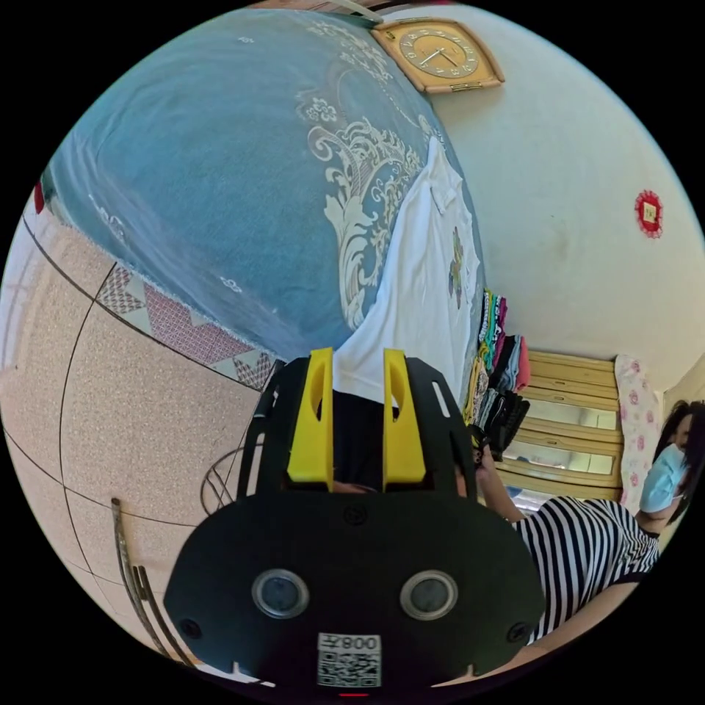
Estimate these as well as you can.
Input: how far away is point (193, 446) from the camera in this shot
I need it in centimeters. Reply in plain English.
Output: The depth of point (193, 446) is 50.1 cm.
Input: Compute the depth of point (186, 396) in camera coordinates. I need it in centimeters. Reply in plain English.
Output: The range from the camera to point (186, 396) is 48.2 cm.
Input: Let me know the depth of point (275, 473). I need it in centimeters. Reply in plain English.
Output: Point (275, 473) has a depth from the camera of 6.1 cm.
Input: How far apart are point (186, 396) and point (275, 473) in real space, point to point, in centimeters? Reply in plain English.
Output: The real-world distance between point (186, 396) and point (275, 473) is approximately 63.4 cm.
